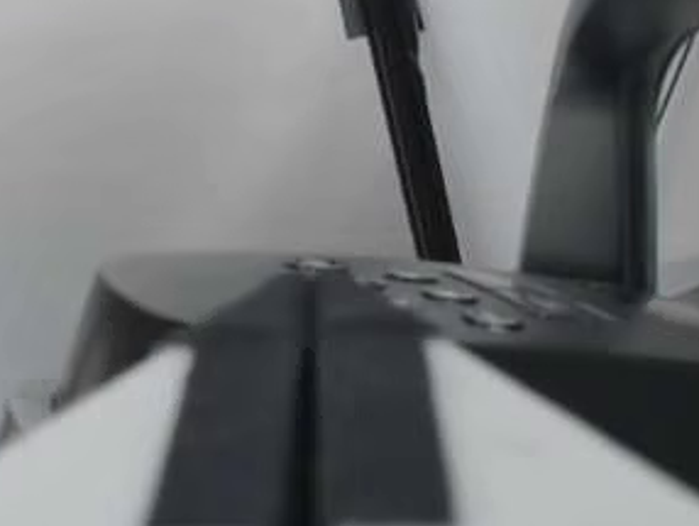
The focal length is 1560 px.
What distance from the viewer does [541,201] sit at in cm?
29.3

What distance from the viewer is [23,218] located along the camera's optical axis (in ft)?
3.04

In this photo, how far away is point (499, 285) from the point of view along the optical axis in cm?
24.7

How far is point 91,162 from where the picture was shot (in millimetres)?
919

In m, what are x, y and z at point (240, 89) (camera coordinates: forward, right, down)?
(0.906, -0.063, -0.101)

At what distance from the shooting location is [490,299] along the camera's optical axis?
233mm

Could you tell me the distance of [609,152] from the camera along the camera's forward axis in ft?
0.95

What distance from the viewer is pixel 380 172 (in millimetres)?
915

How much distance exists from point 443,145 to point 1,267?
0.28 metres

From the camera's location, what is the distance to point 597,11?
277 millimetres

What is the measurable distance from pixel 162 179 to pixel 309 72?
0.11 meters

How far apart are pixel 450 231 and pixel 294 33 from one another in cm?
15.2

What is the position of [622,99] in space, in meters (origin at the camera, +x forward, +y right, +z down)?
(0.286, 0.049, -0.030)

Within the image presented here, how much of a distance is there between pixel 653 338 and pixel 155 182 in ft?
2.35

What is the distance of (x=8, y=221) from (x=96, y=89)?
3.83 inches

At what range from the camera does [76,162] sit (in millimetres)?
919

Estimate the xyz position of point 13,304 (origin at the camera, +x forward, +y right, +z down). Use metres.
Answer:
(0.943, -0.205, 0.025)
